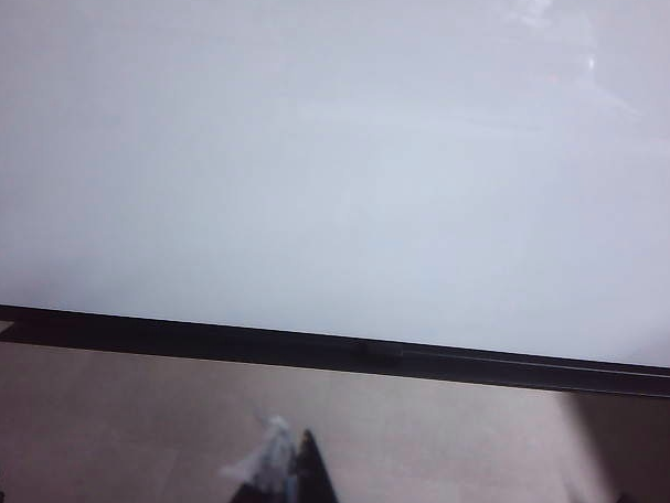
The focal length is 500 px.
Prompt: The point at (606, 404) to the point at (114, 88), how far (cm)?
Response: 70.6 centimetres.

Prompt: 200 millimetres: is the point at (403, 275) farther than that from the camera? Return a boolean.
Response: True

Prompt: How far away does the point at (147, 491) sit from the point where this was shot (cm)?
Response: 54.3 centimetres.

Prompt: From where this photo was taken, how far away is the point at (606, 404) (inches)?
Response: 27.2 inches.

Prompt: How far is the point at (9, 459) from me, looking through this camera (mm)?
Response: 557 millimetres.

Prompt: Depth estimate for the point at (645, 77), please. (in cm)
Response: 32.6 centimetres.

